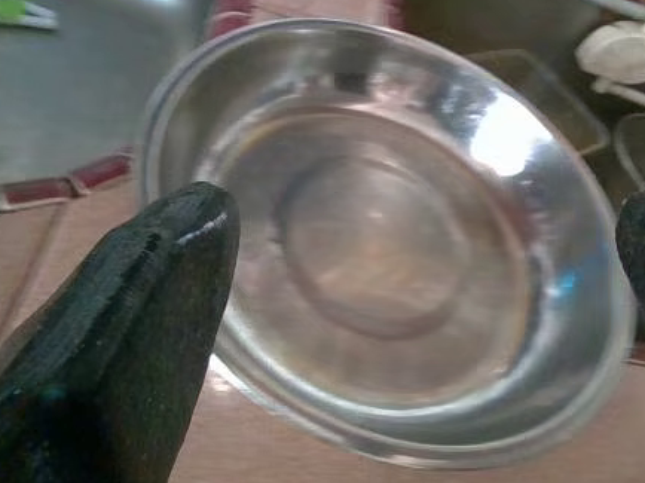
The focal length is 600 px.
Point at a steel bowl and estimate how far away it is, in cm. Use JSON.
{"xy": [384, 234], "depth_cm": 20.9}
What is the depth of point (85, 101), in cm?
38.9
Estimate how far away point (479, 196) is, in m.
0.235
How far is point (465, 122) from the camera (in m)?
0.240
